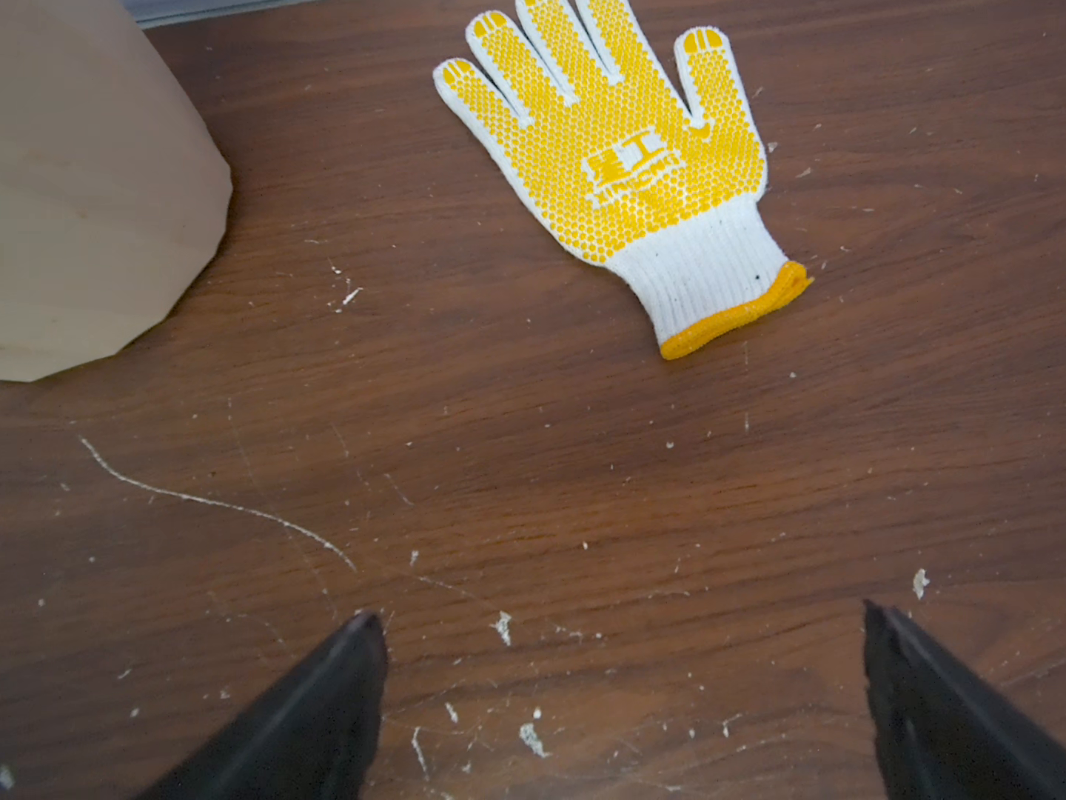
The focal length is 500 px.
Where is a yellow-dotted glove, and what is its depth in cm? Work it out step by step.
Location: (637, 172)
Edge pixels: (546, 227), (739, 76)
Apparent size = sqrt((739 - 546)**2 + (227 - 76)**2) = 245 px
Actual size ~ 13.2 cm
Depth = focal length * actual size / apparent size = 500 * 13.2 / 245 = 26.9 cm
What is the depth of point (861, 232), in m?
0.245
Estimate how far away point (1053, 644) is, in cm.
18.9
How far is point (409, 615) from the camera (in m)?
0.194
